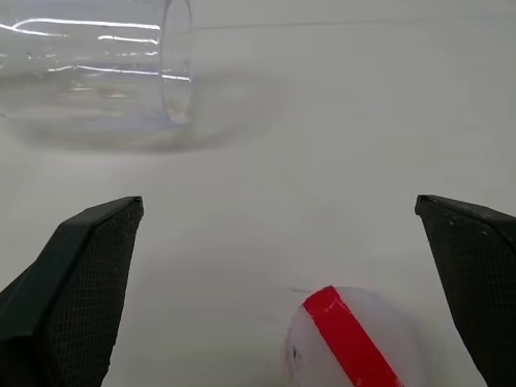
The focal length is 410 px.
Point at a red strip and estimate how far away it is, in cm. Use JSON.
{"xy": [364, 364], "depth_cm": 10.8}
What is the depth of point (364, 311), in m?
0.130
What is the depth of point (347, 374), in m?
0.109
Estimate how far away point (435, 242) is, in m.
0.094
